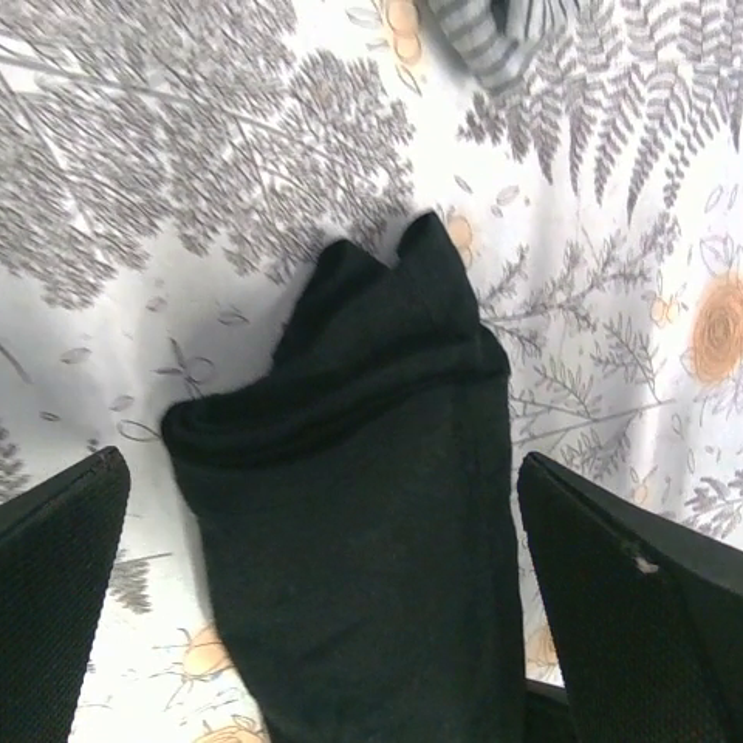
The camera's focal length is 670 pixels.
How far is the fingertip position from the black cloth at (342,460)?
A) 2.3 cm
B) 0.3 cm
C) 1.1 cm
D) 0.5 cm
A)
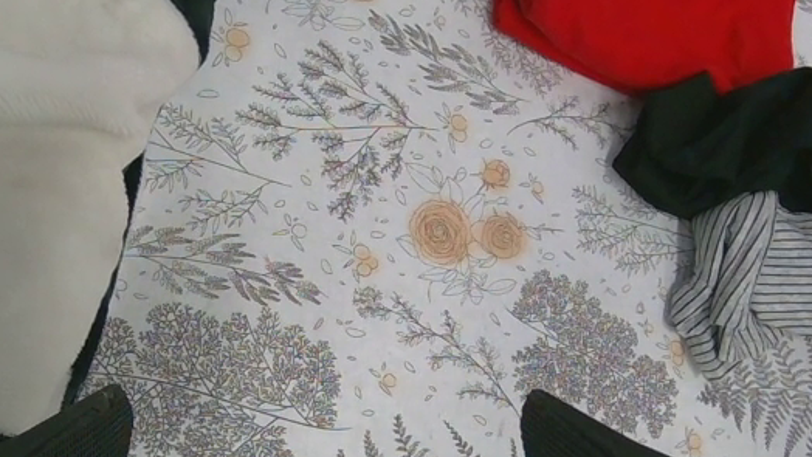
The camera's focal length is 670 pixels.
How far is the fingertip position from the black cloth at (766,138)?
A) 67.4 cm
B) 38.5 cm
B)
